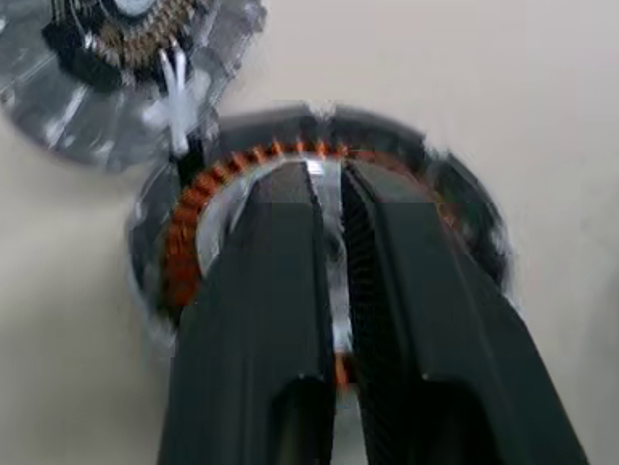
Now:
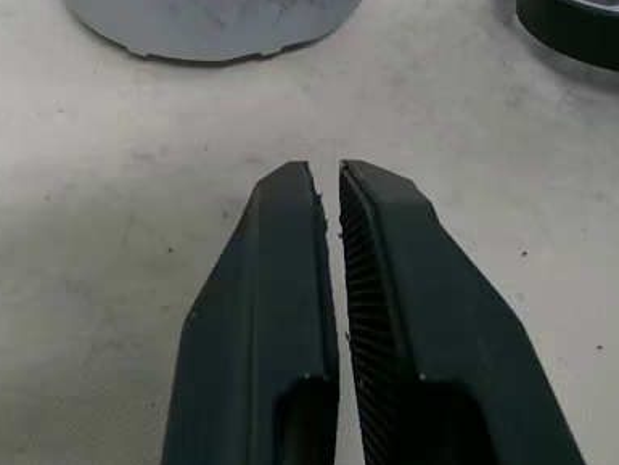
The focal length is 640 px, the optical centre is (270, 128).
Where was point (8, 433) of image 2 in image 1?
out of view
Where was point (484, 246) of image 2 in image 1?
out of view
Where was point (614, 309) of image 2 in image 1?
out of view
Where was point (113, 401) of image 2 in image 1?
out of view
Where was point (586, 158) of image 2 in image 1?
out of view
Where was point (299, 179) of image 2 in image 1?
on the gripper
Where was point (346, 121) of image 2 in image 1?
out of view
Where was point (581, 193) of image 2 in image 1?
out of view
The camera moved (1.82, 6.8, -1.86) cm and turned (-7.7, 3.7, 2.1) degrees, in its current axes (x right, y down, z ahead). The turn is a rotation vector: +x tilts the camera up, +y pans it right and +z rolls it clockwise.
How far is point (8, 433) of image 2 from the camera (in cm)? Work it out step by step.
Match in image 1: out of view, so can't triangulate
Depth by eye ≈ 10.6 cm
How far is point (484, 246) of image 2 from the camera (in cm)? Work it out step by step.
Match in image 1: out of view, so can't triangulate
Depth by eye ≈ 13.5 cm
